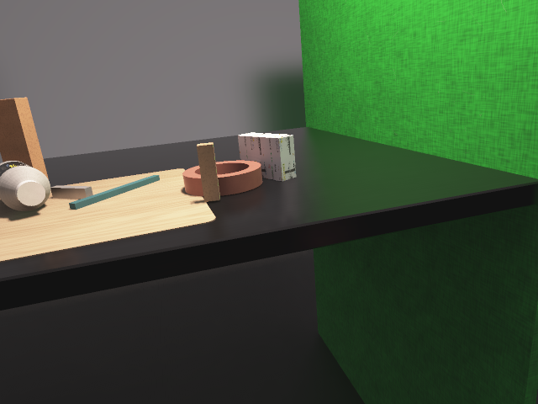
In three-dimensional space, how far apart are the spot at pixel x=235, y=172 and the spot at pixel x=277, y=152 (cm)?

about 6.9 cm

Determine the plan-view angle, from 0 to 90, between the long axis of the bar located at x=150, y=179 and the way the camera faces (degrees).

about 30°

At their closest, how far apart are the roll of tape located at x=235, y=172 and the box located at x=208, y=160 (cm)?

about 1.0 cm

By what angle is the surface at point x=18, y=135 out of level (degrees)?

about 90°

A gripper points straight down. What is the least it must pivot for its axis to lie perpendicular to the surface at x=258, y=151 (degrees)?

about 90°

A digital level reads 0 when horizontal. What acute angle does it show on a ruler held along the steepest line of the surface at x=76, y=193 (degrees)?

about 88°

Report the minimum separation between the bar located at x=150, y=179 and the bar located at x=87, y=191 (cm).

about 1.8 cm

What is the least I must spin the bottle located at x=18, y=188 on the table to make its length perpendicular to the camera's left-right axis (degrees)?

about 40°

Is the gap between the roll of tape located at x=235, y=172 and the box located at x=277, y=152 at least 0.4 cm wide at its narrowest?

yes

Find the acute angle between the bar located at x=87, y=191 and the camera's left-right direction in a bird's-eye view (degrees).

about 23°

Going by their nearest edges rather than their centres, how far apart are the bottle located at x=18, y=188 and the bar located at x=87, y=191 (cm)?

about 0.9 cm

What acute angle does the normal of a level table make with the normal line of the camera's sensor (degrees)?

about 73°

